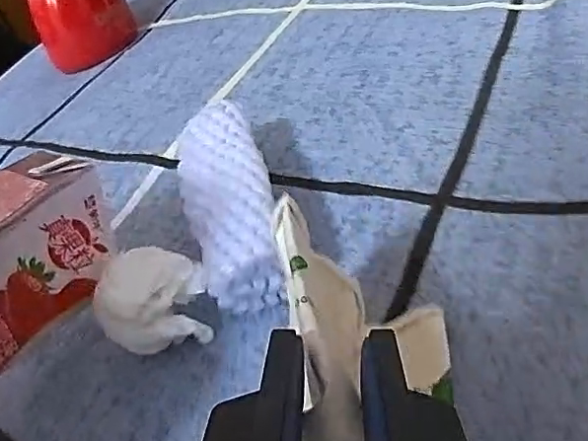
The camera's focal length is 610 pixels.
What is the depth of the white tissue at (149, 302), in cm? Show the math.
Real size ≈ 3.6 cm
Edges: (139, 248), (159, 351)
Size in the image = √((159 - 139)² + (351 - 248)²) = 105 px
Depth = focal length × real size / size in the image = 610 × 3.6 / 105 = 20.9 cm
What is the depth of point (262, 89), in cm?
34.4
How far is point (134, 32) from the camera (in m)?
0.49
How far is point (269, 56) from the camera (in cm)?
37.2
